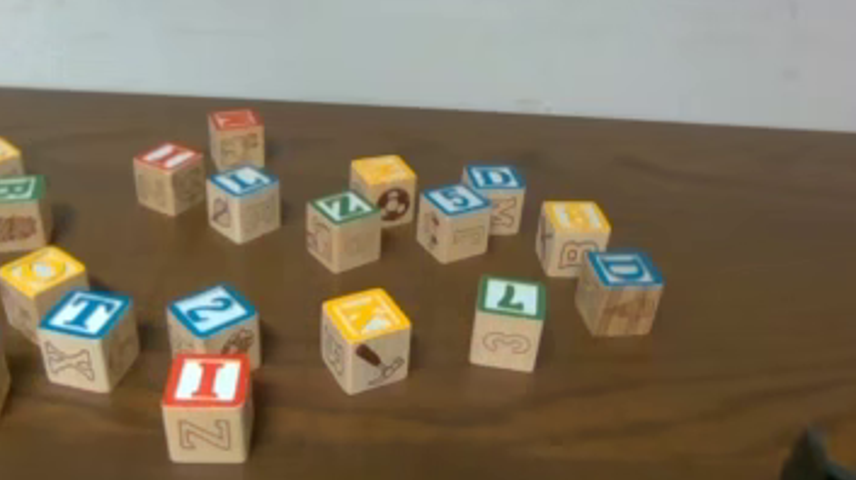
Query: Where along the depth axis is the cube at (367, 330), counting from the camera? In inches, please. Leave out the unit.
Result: 13.0
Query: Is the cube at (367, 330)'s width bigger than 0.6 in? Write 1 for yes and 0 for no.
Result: 1
